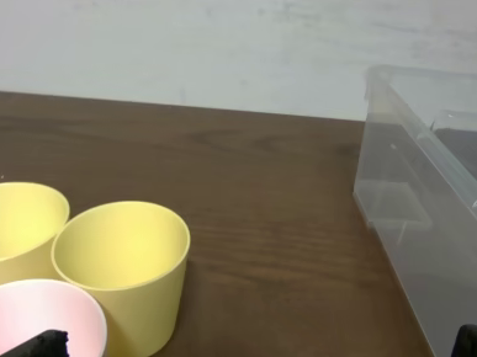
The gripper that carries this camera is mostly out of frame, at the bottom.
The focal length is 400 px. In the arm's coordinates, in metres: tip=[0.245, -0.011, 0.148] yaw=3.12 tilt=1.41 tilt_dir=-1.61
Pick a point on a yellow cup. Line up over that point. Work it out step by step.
Yellow cup: pixel (122, 244)
Where the gripper would land: below the image
Offset right in the image ≈ -0.075 m
Offset up in the image ≈ 0.150 m
Image right, in the arm's axes = (cos(yaw), sin(yaw)) = (cos(3.12), sin(3.12)) = (-1.000, 0.022)
Image up, in the arm's axes = (-sin(yaw), cos(yaw)) = (-0.022, -1.000)
Move = offset right × image right + offset up × image up = -0.075 × (-1.000, 0.022) + 0.150 × (-0.022, -1.000) = (0.072, -0.152) m
Goal = tip + move = (0.245, -0.011) + (0.072, -0.152) = (0.317, -0.163) m
Distance to move = √(0.072² + (-0.152)²) = 0.168 m
Lined up before moving (within 0.02 m)? 0.168 ≥ 0.02, so no
